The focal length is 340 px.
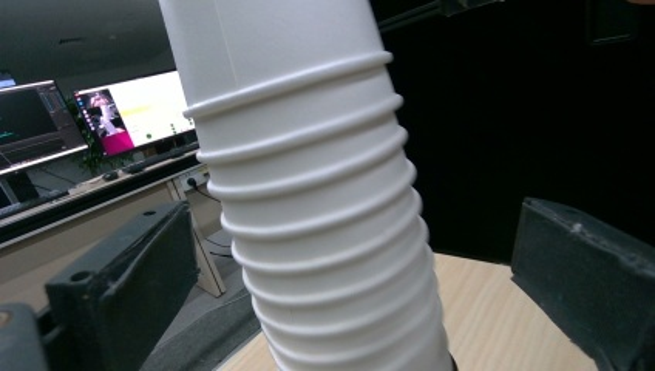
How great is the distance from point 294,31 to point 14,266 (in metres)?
1.552

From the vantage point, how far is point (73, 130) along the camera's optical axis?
162.4 cm

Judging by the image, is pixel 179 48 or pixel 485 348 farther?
pixel 485 348

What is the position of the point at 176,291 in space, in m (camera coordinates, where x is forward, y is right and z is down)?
(0.080, -0.036, 0.025)

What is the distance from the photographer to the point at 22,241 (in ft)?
3.870

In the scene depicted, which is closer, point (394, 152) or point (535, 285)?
point (535, 285)

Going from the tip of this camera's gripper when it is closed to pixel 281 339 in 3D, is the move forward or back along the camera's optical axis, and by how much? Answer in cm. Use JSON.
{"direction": "forward", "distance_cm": 2.0}

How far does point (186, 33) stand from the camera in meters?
0.107

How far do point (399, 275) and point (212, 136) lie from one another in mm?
83

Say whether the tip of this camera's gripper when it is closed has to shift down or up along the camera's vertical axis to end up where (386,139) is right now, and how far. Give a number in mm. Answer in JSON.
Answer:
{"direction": "up", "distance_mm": 23}

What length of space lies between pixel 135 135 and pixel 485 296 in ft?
6.103

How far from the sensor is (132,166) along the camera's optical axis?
1677 millimetres

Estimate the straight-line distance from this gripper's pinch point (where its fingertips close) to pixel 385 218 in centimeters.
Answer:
1.2

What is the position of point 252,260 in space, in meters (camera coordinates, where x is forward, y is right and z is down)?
(0.125, -0.028, 0.028)

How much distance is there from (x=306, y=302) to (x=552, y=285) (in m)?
0.075

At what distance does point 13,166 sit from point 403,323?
76.56 inches

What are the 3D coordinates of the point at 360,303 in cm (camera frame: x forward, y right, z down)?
(12.1, 1.2, 4.3)

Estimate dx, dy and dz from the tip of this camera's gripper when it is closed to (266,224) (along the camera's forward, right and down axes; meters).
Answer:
(0.002, -0.031, 0.006)

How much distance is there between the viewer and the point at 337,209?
0.365 feet

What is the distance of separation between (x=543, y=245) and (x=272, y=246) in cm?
8.1

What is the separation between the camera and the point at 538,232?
81 mm

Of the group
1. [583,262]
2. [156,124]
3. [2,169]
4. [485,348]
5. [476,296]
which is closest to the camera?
[583,262]

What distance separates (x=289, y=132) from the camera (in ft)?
0.343

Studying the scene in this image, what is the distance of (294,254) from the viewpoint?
0.117m

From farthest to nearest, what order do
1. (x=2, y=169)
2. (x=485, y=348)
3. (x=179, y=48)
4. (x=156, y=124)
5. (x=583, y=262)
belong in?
1. (x=156, y=124)
2. (x=2, y=169)
3. (x=485, y=348)
4. (x=179, y=48)
5. (x=583, y=262)

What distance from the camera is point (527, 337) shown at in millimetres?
334
